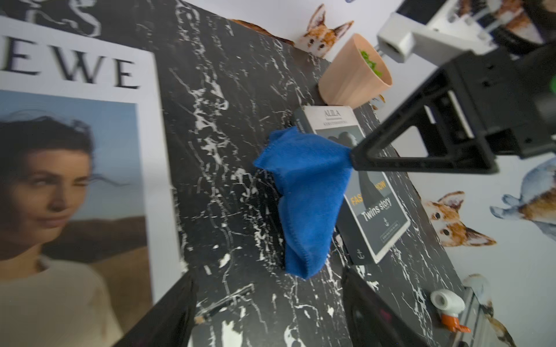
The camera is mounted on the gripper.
Say how much deeper the point at <106, 247> sits than the point at <460, 152>.
Answer:
35 mm
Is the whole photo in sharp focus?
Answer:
No, parts of it are blurry, including the large portrait on the left.
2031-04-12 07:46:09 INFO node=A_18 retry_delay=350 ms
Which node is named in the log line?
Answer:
A_18
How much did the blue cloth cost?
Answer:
Can't tell from the photo.
Determine whether the point at <325, 320> is positioned farther from the camera than the point at <146, 328>.
Answer:
Yes
Camera-wise, the white LOEWE book at <74, 149> or the point at <152, 102>, which is closer?
Answer:
The white LOEWE book at <74, 149>
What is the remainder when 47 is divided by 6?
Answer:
The remainder is 5, because 6 times 7 is 42.
How far away does the point at <360, 22> sit from the point where this was shot?
Answer:
538 mm
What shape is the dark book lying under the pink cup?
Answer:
It is rectangular.
